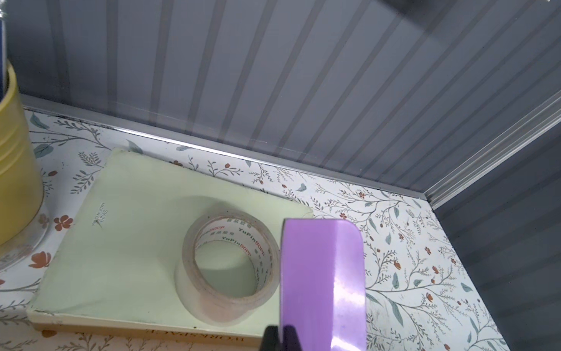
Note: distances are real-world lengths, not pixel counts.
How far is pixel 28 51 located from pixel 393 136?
1.921 ft

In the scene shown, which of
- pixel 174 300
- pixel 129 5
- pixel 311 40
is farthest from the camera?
pixel 311 40

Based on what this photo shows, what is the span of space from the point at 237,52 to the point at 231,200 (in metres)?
0.193

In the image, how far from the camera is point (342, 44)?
383 mm

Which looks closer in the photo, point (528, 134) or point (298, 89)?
point (298, 89)

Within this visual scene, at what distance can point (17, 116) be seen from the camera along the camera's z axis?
0.168 m

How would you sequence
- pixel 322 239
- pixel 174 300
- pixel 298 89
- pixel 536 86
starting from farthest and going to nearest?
pixel 536 86 → pixel 298 89 → pixel 174 300 → pixel 322 239

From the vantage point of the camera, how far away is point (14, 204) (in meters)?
0.190

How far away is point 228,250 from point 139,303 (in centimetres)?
9.9

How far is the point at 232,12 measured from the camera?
333 mm

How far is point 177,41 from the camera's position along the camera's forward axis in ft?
1.138

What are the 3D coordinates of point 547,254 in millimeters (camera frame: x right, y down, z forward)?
(521, 145, 499)

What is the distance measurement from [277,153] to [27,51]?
37.7cm

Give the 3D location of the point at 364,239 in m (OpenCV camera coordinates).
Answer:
(0.153, 0.110, 0.465)

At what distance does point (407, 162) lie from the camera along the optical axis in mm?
605

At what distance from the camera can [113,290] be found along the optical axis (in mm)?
218

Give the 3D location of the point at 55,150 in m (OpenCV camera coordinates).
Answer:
(-0.271, -0.027, 0.312)

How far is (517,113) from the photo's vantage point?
1.778ft

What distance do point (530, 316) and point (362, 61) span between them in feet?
1.873

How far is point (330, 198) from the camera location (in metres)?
0.491

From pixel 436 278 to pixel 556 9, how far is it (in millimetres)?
435

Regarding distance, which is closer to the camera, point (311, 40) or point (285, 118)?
point (311, 40)

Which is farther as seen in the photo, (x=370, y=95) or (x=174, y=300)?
(x=370, y=95)
